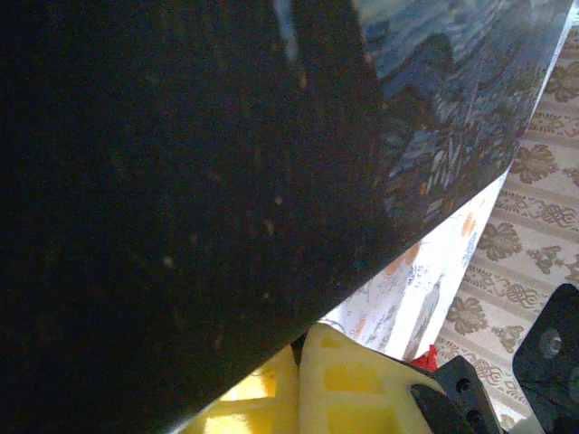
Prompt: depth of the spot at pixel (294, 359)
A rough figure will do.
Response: 7 centimeters

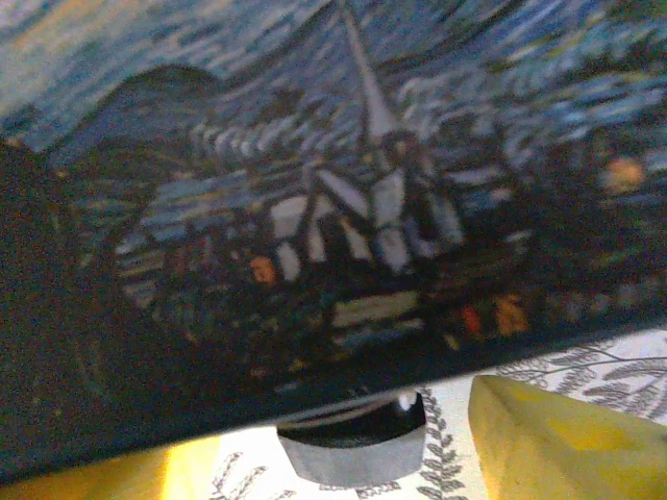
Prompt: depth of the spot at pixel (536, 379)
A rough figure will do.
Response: 11 centimeters

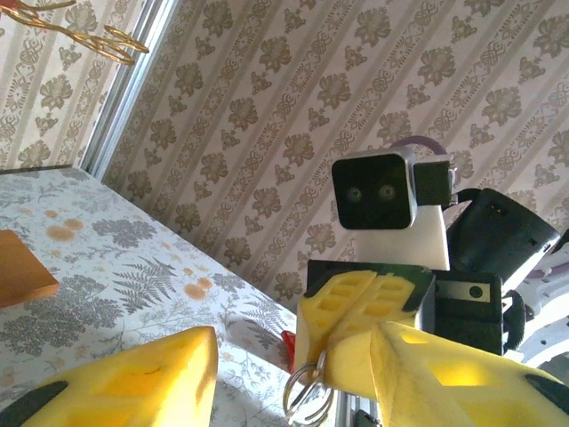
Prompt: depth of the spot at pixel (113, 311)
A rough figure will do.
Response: 49 centimeters

